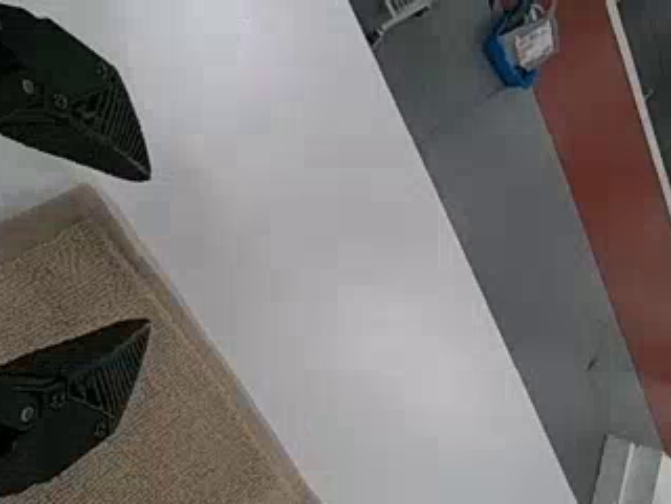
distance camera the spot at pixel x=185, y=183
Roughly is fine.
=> The camera sees the spot at pixel x=185, y=183 at a depth of 22 cm.
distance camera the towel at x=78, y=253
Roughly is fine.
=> The camera sees the towel at x=78, y=253 at a depth of 19 cm.
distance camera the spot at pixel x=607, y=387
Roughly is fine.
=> The camera sees the spot at pixel x=607, y=387 at a depth of 208 cm.
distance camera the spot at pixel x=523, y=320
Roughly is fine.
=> The camera sees the spot at pixel x=523, y=320 at a depth of 174 cm.
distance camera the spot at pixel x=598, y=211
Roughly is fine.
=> The camera sees the spot at pixel x=598, y=211 at a depth of 211 cm.
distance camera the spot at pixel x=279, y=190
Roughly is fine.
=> The camera sees the spot at pixel x=279, y=190 at a depth of 25 cm.
